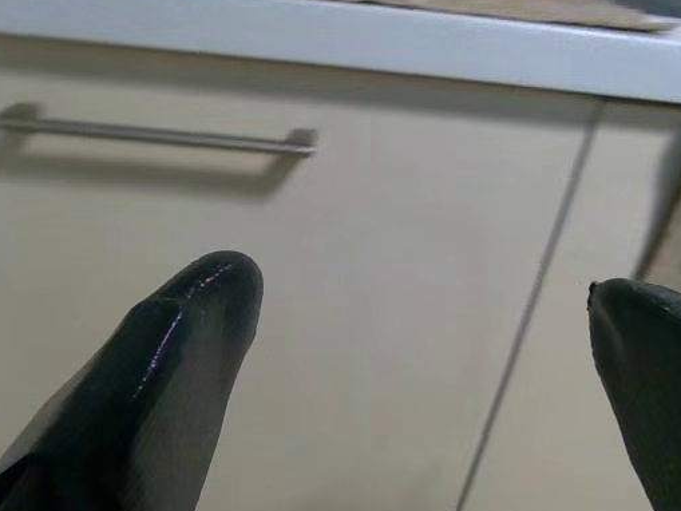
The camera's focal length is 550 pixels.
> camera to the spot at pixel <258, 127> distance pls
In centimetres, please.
about 36.4 cm
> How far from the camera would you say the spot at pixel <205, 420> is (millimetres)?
about 81 mm
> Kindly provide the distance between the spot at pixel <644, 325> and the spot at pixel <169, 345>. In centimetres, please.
about 7.1 cm
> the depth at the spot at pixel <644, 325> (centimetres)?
about 8.3 cm
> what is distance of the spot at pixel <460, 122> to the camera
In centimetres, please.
about 36.2 cm
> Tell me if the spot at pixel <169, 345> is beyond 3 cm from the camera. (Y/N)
Y
